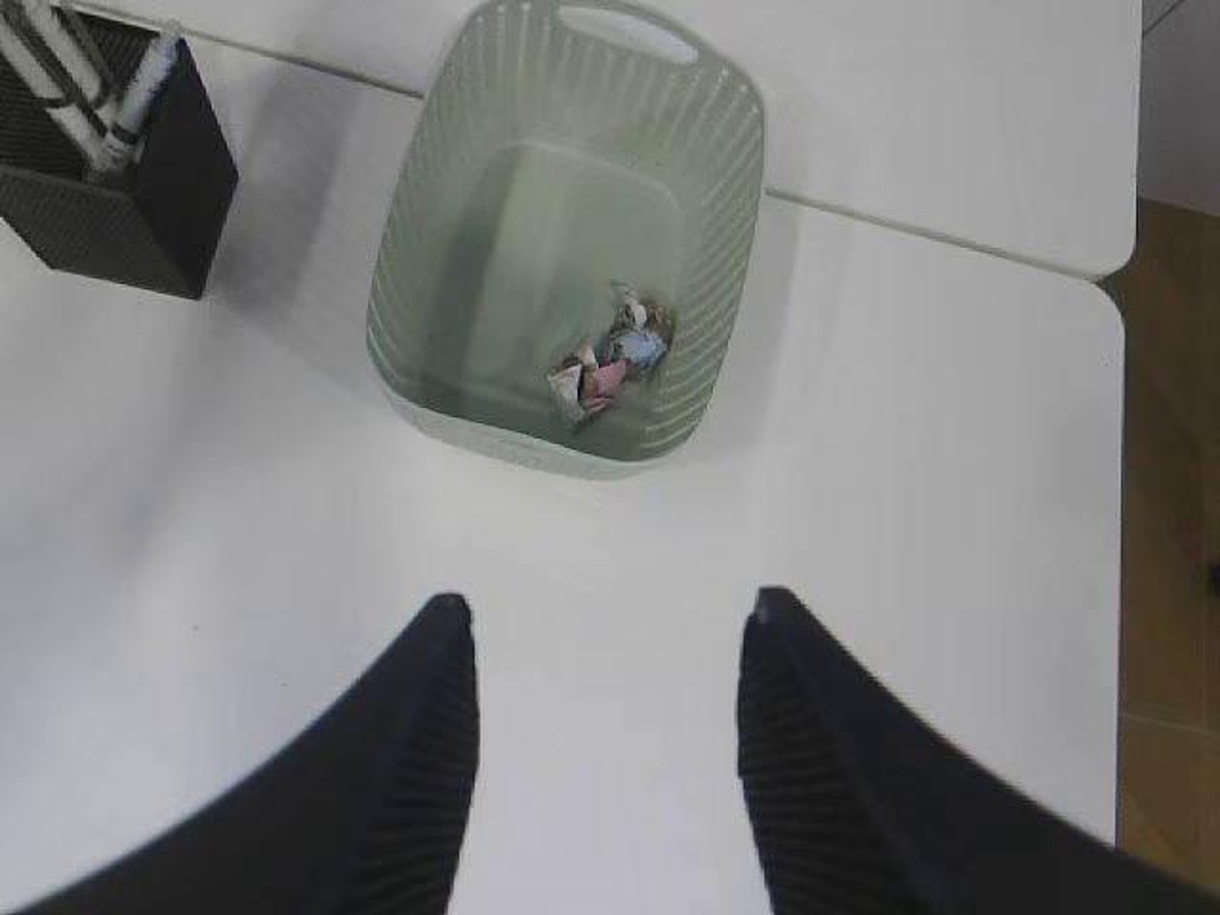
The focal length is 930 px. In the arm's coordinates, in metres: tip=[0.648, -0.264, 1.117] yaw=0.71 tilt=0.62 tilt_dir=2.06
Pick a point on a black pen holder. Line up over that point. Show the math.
Black pen holder: pixel (145, 233)
Going straight down, the gripper lands at: (484, 597)
Error right in the image ≈ -0.143 m
Error up in the image ≈ 0.149 m
Image right, in the arm's axes = (cos(yaw), sin(yaw)) = (cos(0.71), sin(0.71)) = (0.758, 0.652)
Image up, in the arm's axes = (-sin(yaw), cos(yaw)) = (-0.652, 0.758)
Move = error right · image right + error up · image up = -0.143 · (0.758, 0.652) + 0.149 · (-0.652, 0.758) = (-0.206, 0.020) m
Goal = tip + move = (0.648, -0.264) + (-0.206, 0.020) = (0.442, -0.244) m
Length of the move = √((-0.206)² + 0.020²) = 0.207 m
Lined up already (within 0.02 m)? 0.207 ≥ 0.02, so no
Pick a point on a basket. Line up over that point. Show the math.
Basket: pixel (582, 161)
Going straight down, the gripper lands at: (484, 597)
Error right in the image ≈ 0.050 m
Error up in the image ≈ 0.236 m
Image right, in the arm's axes = (cos(yaw), sin(yaw)) = (cos(0.71), sin(0.71)) = (0.758, 0.652)
Image up, in the arm's axes = (-sin(yaw), cos(yaw)) = (-0.652, 0.758)
Move = error right · image right + error up · image up = 0.050 · (0.758, 0.652) + 0.236 · (-0.652, 0.758) = (-0.116, 0.211) m
Goal = tip + move = (0.648, -0.264) + (-0.116, 0.211) = (0.532, -0.053) m
Length of the move = √((-0.116)² + 0.211²) = 0.241 m
Lined up already (within 0.02 m)? 0.241 ≥ 0.02, so no
